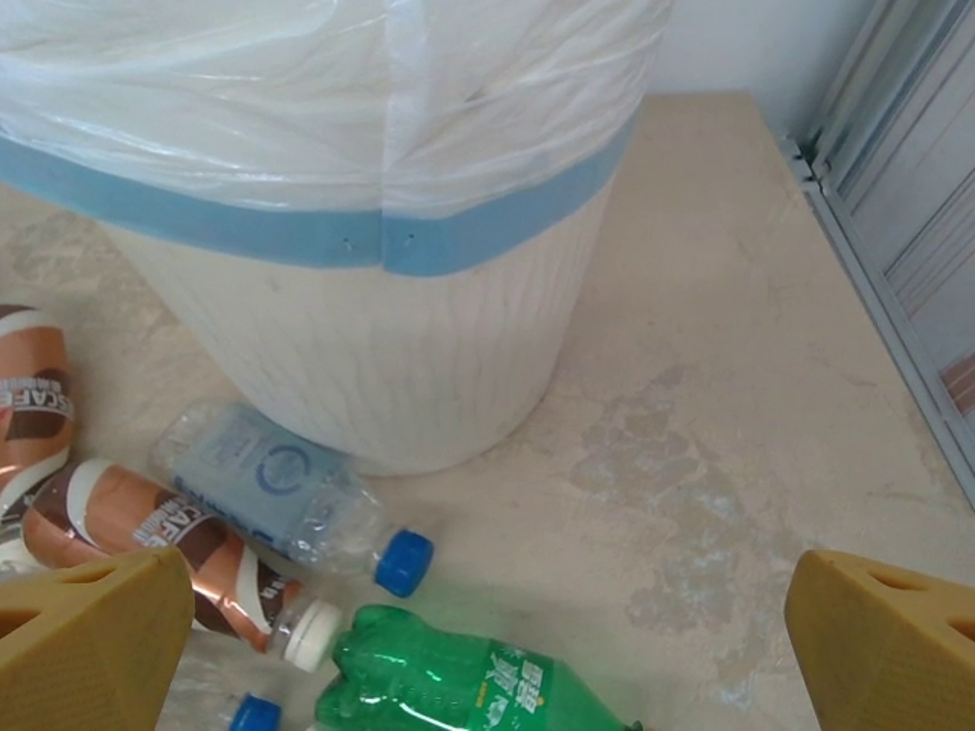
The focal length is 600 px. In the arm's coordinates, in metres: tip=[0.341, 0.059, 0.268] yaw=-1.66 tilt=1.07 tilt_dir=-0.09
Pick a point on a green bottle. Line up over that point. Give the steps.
Green bottle: pixel (415, 676)
Where the gripper would land: (488, 698)
Offset right in the picture ≈ -0.032 m
Offset up in the picture ≈ 0.008 m
Picture right, in the arm's axes = (cos(yaw), sin(yaw)) = (cos(-1.66), sin(-1.66)) = (-0.089, -0.996)
Picture up, in the arm's axes = (-sin(yaw), cos(yaw)) = (0.996, -0.089)
Move = offset right × picture right + offset up × picture up = -0.032 × (-0.089, -0.996) + 0.008 × (0.996, -0.089) = (0.011, 0.031) m
New position = tip + move = (0.341, 0.059) + (0.011, 0.031) = (0.352, 0.090) m
Length of the move = √(0.011² + 0.031²) = 0.033 m
Lined up already (within 0.02 m)? 0.033 ≥ 0.02, so no
